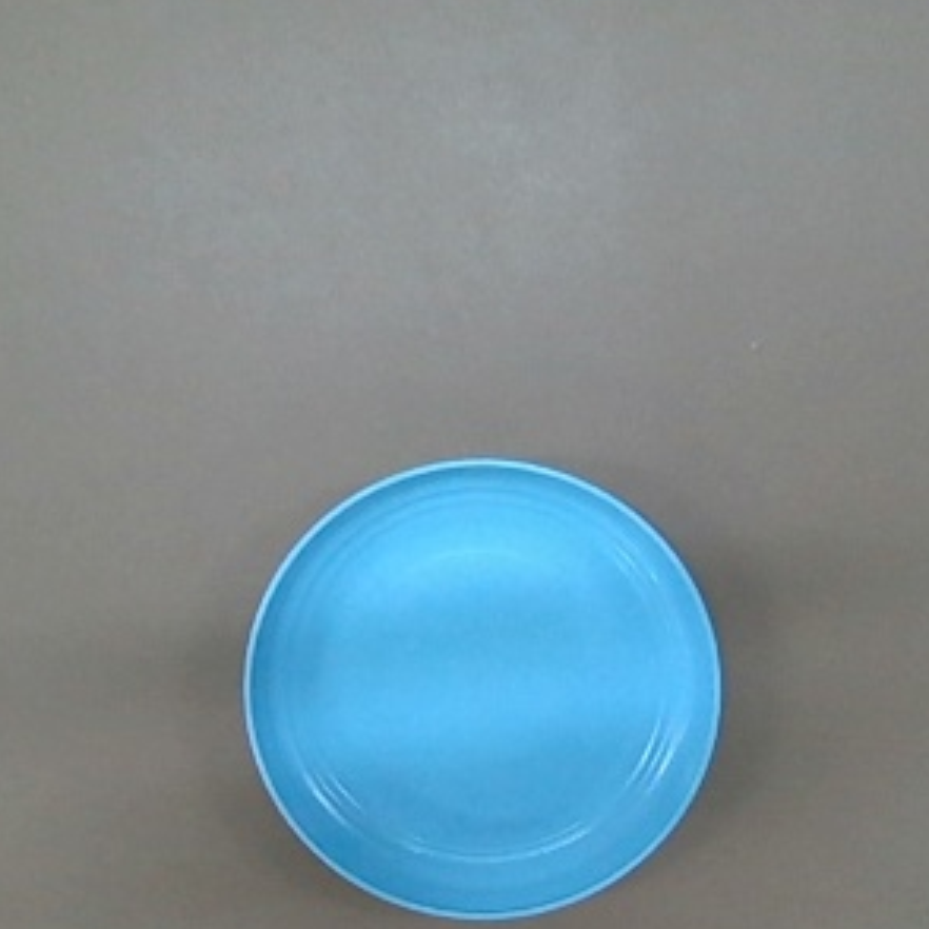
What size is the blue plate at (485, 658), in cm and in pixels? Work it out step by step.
Real size ≈ 19.7 cm
Opposite edges: (244, 690), (718, 690)
Size in the image = 718 - 244 = 474 px
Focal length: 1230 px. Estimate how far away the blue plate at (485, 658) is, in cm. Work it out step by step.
Depth = focal length × real size / size in the image = 1230 × 19.7 / 474 = 51.1 cm
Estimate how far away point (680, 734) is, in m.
0.52
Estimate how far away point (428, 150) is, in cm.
49.3
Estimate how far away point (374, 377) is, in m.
0.51
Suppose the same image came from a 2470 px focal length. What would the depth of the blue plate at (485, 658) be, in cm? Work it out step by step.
Depth = focal length × real size / size in the image = 2470 × 19.7 / 474 = 102.7 cm
